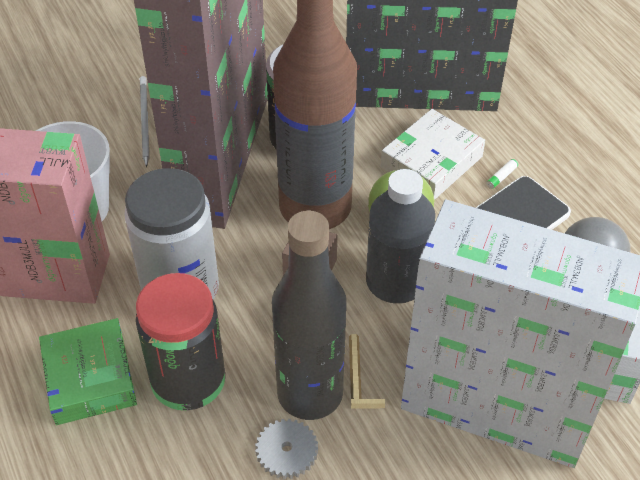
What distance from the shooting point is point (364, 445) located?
89.0 cm

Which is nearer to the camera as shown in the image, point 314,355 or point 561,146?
point 314,355

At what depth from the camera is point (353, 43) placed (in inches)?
42.86

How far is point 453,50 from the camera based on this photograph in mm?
1090

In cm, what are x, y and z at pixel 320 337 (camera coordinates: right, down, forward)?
(0.0, 7.7, 80.8)

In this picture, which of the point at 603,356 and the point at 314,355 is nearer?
the point at 603,356

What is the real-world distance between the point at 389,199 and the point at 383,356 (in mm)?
150

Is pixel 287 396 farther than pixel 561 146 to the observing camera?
No

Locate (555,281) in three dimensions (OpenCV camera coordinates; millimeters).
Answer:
(168, 30, 731)

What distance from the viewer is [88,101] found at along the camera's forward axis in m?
1.165

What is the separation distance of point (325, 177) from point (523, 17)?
1.409 ft

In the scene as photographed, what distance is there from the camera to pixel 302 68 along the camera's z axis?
89.0cm

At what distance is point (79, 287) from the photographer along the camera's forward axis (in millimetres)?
966

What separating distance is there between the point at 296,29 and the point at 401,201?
17.4 centimetres

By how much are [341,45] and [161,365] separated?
1.037 ft

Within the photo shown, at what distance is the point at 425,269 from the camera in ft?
2.466

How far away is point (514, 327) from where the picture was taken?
2.502 ft
